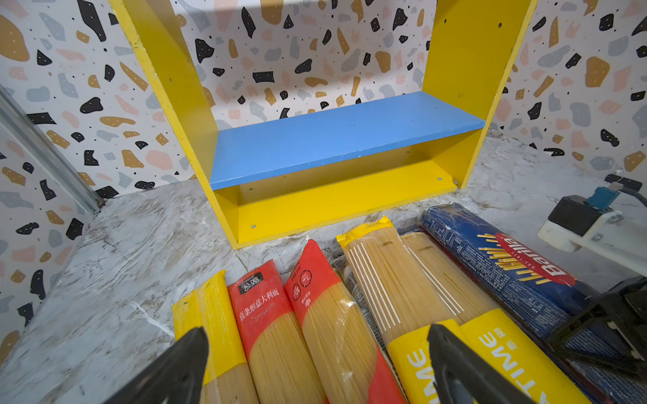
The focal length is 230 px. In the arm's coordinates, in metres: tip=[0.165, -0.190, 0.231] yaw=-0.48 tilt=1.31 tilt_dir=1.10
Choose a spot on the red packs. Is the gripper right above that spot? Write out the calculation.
Red packs: at (273, 342)
Spot straight below the gripper: below the image
Gap right in the image ≈ -0.065 m
Gap up in the image ≈ 0.078 m
Image right, in the arm's axes = (cos(yaw), sin(yaw)) = (cos(-0.48), sin(-0.48)) = (0.887, -0.462)
Image up, in the arm's axes = (-sin(yaw), cos(yaw)) = (0.462, 0.887)
Move = gap right * image right + gap up * image up = -0.065 * (0.887, -0.462) + 0.078 * (0.462, 0.887) = (-0.022, 0.099) m
New position = tip + move = (0.165, -0.190) + (-0.022, 0.099) = (0.143, -0.091) m
Length of the move = sqrt((-0.022)^2 + 0.099^2) = 0.101 m
Lined up (within 0.02 m)? 0.101 >= 0.02, so no
